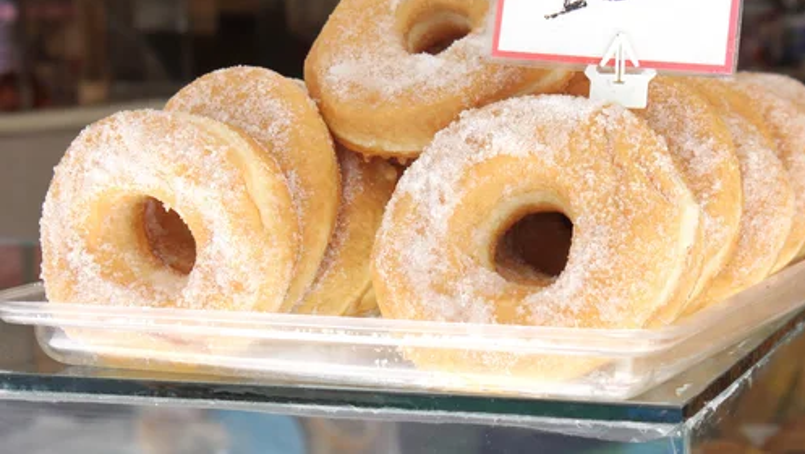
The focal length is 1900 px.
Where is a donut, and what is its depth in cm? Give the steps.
Pixel: (517, 187)
Edges: (374, 255), (689, 193)
Apparent size = sqrt((689 - 374)^2 + (255 - 193)^2) = 321 px
Actual size ≈ 10.1 cm
Depth = focal length * actual size / apparent size = 1900 * 10.1 / 321 = 59.8 cm
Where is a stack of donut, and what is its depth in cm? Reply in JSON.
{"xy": [449, 182], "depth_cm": 61.6}
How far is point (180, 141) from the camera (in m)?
0.627
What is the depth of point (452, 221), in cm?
61.4
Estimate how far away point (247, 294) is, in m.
0.611
